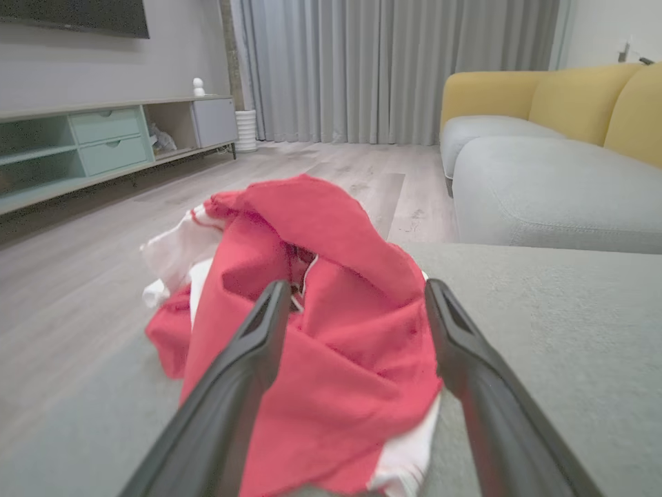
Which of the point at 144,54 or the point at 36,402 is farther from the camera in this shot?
the point at 144,54

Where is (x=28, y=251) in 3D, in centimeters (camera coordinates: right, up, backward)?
(-120.1, -1.3, -137.6)

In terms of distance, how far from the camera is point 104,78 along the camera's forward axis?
2.12 meters

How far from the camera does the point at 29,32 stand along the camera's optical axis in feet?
5.55

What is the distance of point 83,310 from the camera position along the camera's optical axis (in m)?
1.00

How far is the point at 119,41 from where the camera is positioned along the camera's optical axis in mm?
2185

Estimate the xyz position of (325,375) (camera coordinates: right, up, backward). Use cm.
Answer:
(-0.3, -7.0, -18.1)

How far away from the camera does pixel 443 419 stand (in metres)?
0.19

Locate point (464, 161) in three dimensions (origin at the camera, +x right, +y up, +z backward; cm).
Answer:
(53.4, 34.7, -132.4)

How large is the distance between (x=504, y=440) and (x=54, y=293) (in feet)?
4.51

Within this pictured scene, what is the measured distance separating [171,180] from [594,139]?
240.5cm

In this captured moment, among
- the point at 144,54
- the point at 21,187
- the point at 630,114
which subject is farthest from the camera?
the point at 144,54

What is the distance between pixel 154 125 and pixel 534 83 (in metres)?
2.68

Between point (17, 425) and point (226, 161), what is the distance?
2466 millimetres

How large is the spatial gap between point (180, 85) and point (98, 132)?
1204mm

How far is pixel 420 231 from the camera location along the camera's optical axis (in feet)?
4.62

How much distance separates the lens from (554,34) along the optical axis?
9.296ft

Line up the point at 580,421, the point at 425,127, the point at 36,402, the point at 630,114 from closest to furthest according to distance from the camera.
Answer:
the point at 580,421
the point at 36,402
the point at 630,114
the point at 425,127

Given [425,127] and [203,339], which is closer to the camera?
[203,339]

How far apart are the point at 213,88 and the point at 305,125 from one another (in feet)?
3.29

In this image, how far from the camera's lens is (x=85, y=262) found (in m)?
1.27

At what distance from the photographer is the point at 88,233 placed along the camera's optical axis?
1524 mm

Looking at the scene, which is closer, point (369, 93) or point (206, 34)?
point (206, 34)
